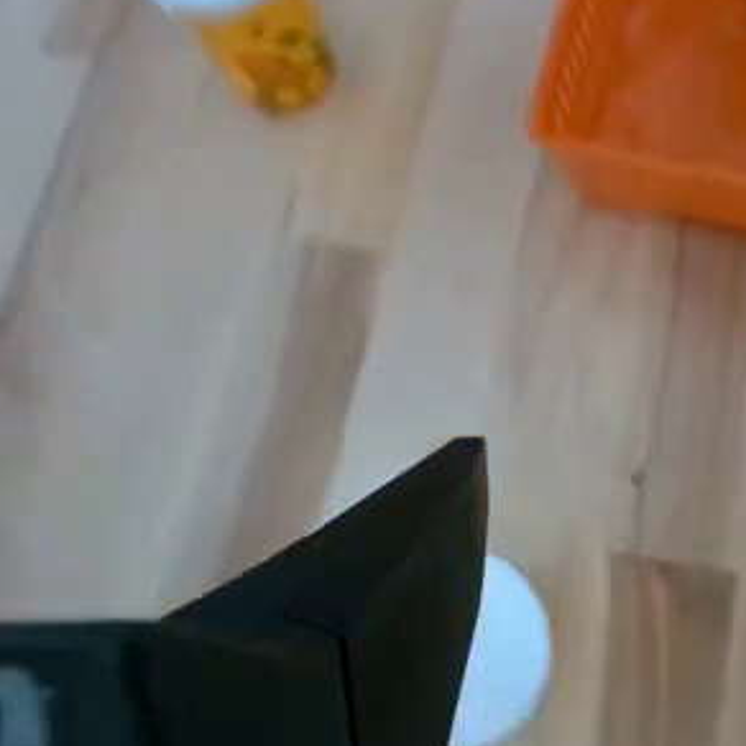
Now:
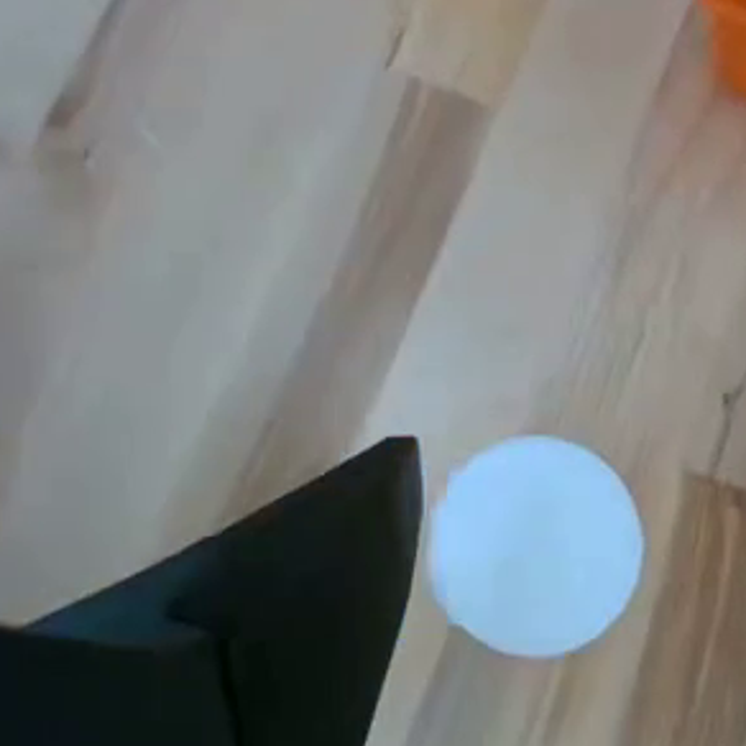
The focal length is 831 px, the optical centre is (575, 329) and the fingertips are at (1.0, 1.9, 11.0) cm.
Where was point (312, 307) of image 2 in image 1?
[247, 456]
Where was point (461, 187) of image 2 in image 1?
[366, 329]
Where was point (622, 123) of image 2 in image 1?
[501, 245]
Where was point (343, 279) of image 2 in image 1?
[271, 428]
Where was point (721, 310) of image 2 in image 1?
[618, 397]
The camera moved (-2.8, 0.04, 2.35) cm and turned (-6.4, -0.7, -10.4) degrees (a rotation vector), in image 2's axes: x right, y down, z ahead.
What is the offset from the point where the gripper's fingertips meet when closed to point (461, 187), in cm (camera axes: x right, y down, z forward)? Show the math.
Same point in image 1: (366, 329)
Lens distortion: small
Corrected for the turn = (366, 329) rotated by (6.4, 0.7, 10.4) degrees = (387, 199)
Disparity in x = 387 - 461 = -74 px
Pixels from centre = 387 - 575 = -188 px
Depth = (focal length * move right - pixels from centre * move ahead) / disparity = (831 * (-2.8) - (-188) * 2.35) / (-74) = (-2326.8 - (-441.8)) / (-74) = -1885 / (-74) = 25.5 cm
Right of the camera = (x - centre x) * depth / focal length = (461 - 575) * 25.5 / 831 = -3.5 cm
Down from the camera = (y - centre y) * depth / focal length = (187 - 329) * 25.5 / 831 = -4.4 cm
Offset = (right, down, depth) - fingertips = (-3.5, -4.4, 25.5) - (1.0, 1.9, 11.0) = (-4.5, -6.3, 14.5) cm
If I closed now, would that point be between the fingertips? no
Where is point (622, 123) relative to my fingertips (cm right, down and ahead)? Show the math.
Same point in image 1: (501, 245)
Lens distortion: small
Corrected for the turn = (501, 245) rotated by (6.4, 0.7, 10.4) degrees = (535, 139)
Disparity in x = 535 - 622 = -87 px
Pixels from centre = 535 - 575 = -40 px
Depth = (focal length * move right - pixels from centre * move ahead) / disparity = (831 * (-2.8) - (-40) * 2.35) / (-87) = (-2326.8 - (-94)) / (-87) = -2232.8 / (-87) = 25.7 cm
Right of the camera = (x - centre x) * depth / focal length = (622 - 575) * 25.7 / 831 = 1.5 cm
Down from the camera = (y - centre y) * depth / focal length = (123 - 329) * 25.7 / 831 = -6.4 cm
Offset = (right, down, depth) - fingertips = (1.5, -6.4, 25.7) - (1.0, 1.9, 11.0) = (0.5, -8.3, 14.7) cm
If I closed now, would that point be between the fingertips? no
